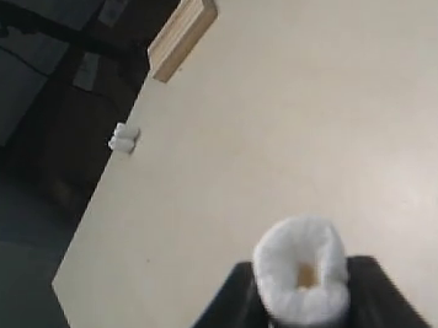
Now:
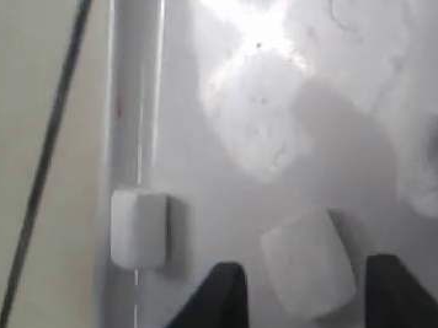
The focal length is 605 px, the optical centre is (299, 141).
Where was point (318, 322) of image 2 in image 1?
out of view
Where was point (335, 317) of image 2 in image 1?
out of view
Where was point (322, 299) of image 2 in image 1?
out of view
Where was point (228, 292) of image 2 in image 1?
on the gripper
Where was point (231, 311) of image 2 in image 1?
on the gripper
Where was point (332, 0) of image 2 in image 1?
out of view
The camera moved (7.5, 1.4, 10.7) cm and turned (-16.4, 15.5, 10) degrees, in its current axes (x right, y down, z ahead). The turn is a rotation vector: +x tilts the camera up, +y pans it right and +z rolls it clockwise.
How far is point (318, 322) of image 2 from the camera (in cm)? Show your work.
In image 1: out of view, so can't triangulate
Depth by eye ≈ 17.7 cm
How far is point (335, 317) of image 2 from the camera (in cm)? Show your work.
In image 1: out of view, so can't triangulate
Depth by eye ≈ 17.3 cm
